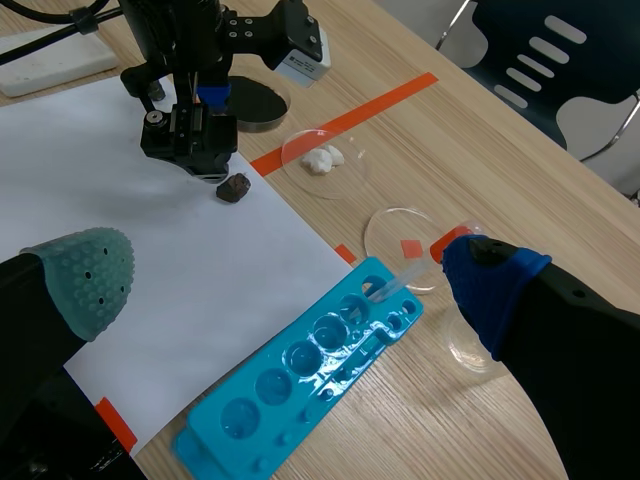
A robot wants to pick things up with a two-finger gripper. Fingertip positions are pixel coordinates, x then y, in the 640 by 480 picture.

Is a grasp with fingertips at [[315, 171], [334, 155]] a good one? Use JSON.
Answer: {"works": false, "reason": "too_narrow"}

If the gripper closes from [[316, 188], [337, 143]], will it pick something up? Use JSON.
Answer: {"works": true}

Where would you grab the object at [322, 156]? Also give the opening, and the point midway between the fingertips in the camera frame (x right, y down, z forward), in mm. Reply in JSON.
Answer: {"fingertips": [[309, 145], [339, 178]], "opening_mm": 48, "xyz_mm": [-2, -76, 394]}

